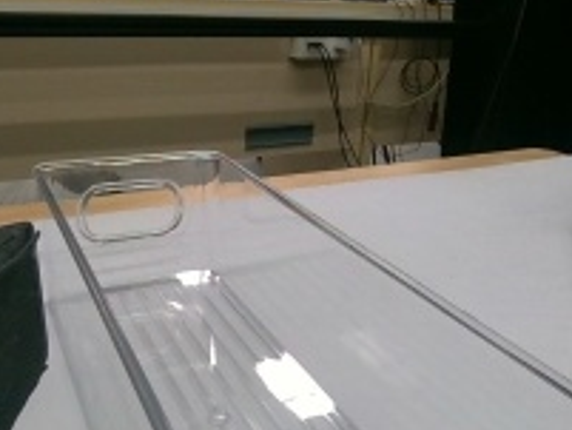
With the point at [544, 75] as zero, what's the depth of the point at [382, 143]? Round it. Answer: The gap is 0.3 meters.
With the point at [206, 27] as zero, what's the depth of the point at [493, 12]? Round it. Answer: The gap is 0.4 meters.
With the point at [251, 326] as zero, what's the depth of the point at [123, 1]? Round it. Answer: The gap is 1.1 meters.
